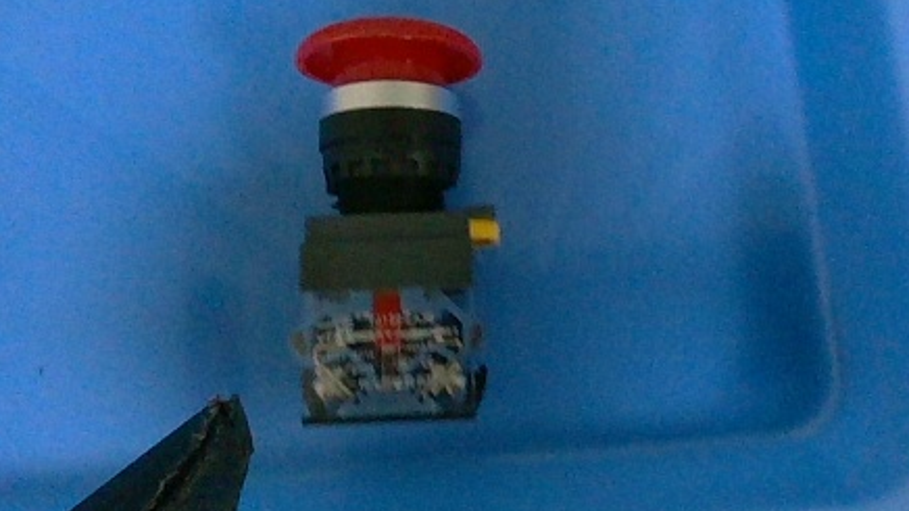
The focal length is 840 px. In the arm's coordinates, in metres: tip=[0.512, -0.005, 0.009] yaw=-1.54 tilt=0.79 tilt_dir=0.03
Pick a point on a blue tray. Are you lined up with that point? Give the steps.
Blue tray: pixel (741, 288)
Spot straight below the gripper: (527, 432)
Gap right in the picture ≈ 0.050 m
Gap up in the picture ≈ 0.032 m
Picture right, in the arm's axes = (cos(yaw), sin(yaw)) = (cos(-1.54), sin(-1.54)) = (0.031, -1.000)
Picture up, in the arm's axes = (-sin(yaw), cos(yaw)) = (1.000, 0.031)
Move = gap right · picture right + gap up · picture up = 0.050 · (0.031, -1.000) + 0.032 · (1.000, 0.031) = (0.034, -0.049) m
Goal = tip + move = (0.512, -0.005) + (0.034, -0.049) = (0.546, -0.054) m
Length of the move = √(0.034² + (-0.049)²) = 0.060 m
Lined up (within 0.02 m)? 0.060 ≥ 0.02, so no
